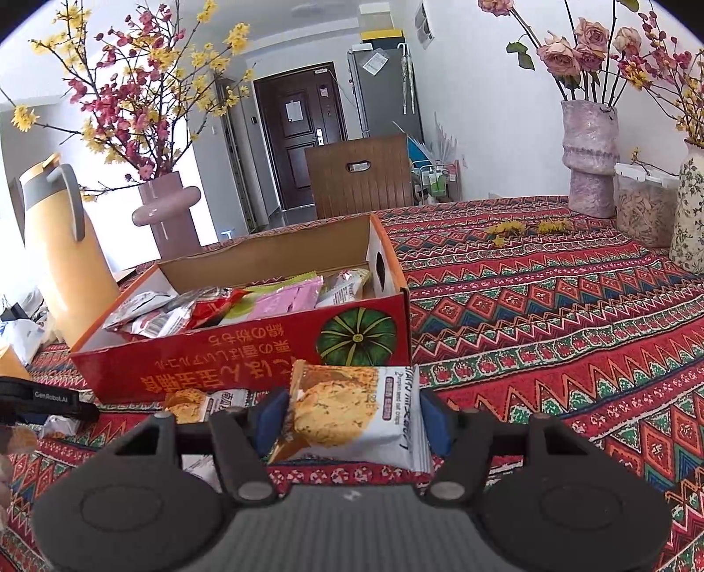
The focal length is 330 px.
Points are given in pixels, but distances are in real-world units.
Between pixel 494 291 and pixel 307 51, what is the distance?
4.682m

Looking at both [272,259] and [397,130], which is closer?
[272,259]

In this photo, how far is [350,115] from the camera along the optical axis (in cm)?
392.3

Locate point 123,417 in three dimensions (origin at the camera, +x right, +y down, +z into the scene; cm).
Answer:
(-22.0, 9.6, 24.8)

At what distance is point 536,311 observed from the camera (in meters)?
0.282

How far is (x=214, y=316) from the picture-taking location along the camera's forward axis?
1.044ft

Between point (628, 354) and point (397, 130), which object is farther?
point (397, 130)

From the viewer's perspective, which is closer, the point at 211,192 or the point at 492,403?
the point at 492,403

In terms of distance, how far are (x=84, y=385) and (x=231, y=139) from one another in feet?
12.141

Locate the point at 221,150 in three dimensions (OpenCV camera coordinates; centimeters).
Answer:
(-136.8, -174.9, 290.1)

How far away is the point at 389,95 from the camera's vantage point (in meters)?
2.474

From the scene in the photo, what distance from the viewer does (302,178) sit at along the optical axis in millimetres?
4446

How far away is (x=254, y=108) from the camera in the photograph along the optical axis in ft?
12.141

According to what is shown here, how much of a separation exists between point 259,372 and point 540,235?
0.453 meters

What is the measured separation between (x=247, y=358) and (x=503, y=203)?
2.078ft

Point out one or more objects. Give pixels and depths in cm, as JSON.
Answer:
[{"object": "cookie packet", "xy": [348, 414], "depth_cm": 12.0}]

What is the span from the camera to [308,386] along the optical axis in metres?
0.133

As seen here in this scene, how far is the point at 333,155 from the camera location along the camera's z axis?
1.139 metres
